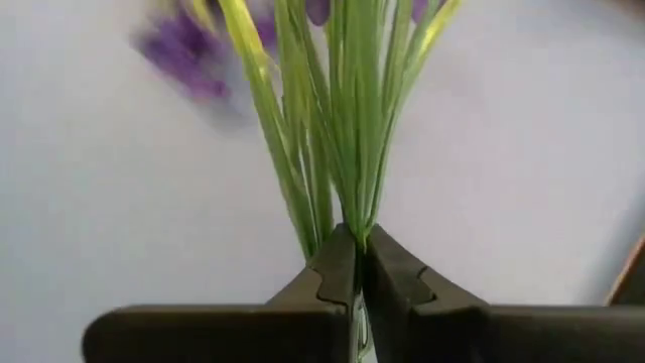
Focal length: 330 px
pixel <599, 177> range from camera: 19.1 cm
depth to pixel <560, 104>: 19.3 cm
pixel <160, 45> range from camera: 19.3 cm
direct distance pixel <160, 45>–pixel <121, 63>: 2.6 cm
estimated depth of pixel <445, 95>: 19.3 cm
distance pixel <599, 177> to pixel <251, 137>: 20.8 cm
